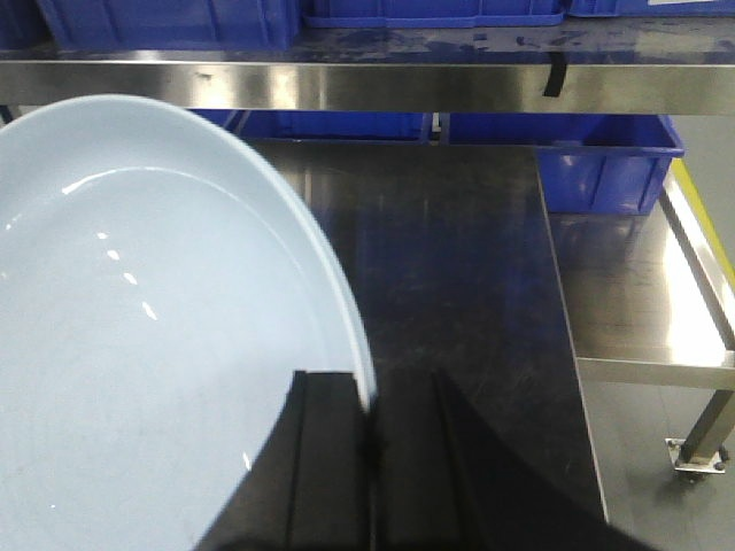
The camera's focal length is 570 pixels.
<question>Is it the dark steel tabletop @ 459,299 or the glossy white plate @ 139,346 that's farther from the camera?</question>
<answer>The dark steel tabletop.</answer>
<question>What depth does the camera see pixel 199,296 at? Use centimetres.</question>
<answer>16.8 centimetres.</answer>
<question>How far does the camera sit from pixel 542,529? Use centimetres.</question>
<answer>6.7 centimetres.</answer>
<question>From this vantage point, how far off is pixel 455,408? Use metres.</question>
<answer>0.097 metres.</answer>
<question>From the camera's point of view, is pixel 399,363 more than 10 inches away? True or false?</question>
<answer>True.</answer>
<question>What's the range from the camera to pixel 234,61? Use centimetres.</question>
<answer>65.5 centimetres.</answer>
